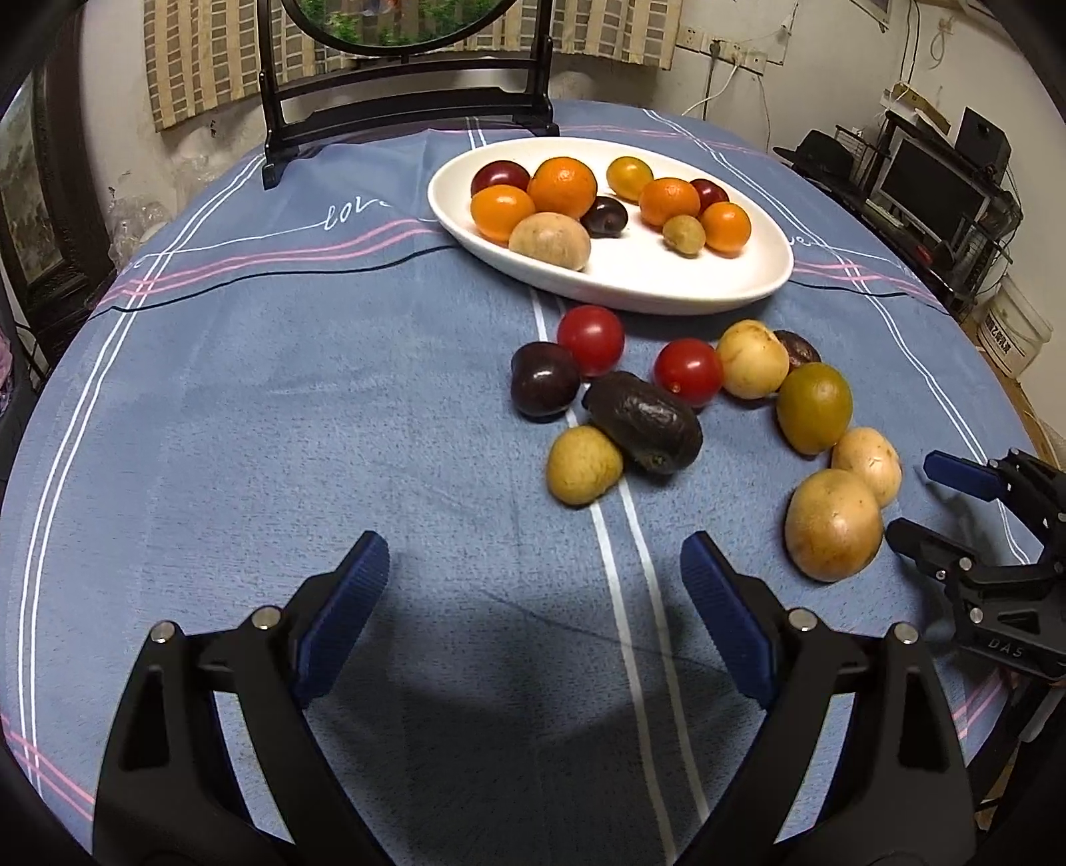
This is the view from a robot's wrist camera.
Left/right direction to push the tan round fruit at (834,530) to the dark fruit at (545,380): left.
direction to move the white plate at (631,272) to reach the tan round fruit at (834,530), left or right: right
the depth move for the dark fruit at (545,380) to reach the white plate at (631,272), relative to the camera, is farther
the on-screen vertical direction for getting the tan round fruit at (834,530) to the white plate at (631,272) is up
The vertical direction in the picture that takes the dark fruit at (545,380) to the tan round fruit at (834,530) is down.
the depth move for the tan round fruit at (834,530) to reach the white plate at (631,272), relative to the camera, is farther
